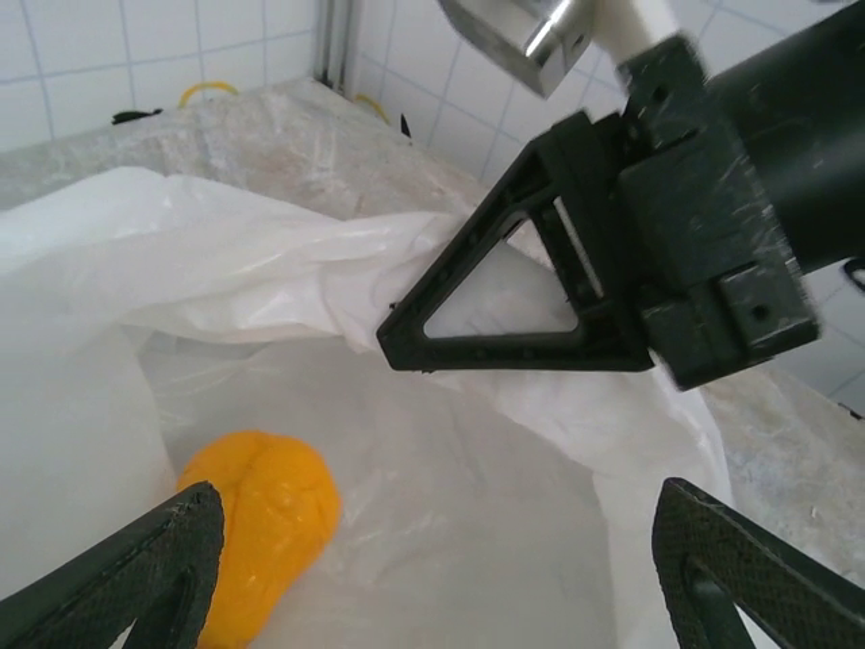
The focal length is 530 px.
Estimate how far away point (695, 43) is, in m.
0.430
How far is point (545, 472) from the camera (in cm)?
32.2
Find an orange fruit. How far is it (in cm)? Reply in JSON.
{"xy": [264, 521], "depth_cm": 20.8}
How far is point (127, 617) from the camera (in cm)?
6.8
